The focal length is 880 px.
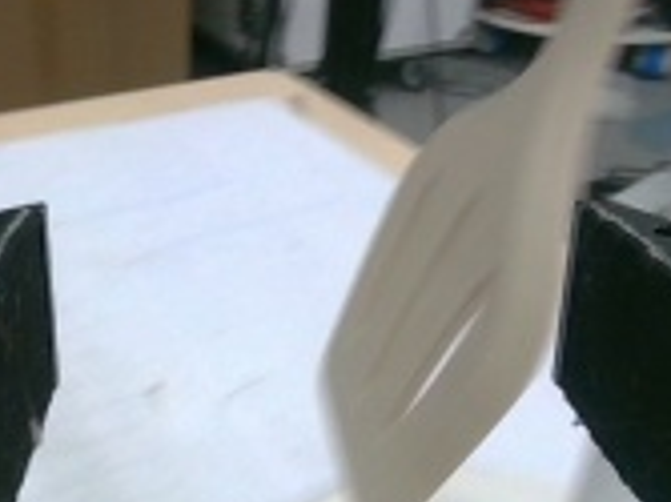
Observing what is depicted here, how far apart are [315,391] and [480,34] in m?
2.82

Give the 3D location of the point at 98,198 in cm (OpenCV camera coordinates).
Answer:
(-15.7, -3.5, 56.2)

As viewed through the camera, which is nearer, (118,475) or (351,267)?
(118,475)

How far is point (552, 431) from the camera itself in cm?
41.5

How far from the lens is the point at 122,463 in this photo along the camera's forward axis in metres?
0.37

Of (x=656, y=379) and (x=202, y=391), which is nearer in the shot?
(x=656, y=379)

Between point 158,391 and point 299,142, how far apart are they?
0.31m

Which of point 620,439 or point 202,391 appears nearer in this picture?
point 620,439

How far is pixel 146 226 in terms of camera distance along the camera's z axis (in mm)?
537

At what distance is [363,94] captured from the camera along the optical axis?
5.458ft

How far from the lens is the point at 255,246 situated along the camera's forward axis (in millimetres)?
528

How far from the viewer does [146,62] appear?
2.12 metres

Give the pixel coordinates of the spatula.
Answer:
(452, 311)

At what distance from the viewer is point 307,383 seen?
0.42m

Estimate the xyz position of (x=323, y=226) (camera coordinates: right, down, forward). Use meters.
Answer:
(-0.009, -0.016, 0.558)

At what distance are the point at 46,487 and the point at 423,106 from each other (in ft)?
7.79

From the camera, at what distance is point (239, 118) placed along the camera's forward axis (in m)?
0.70

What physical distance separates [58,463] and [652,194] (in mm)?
1734
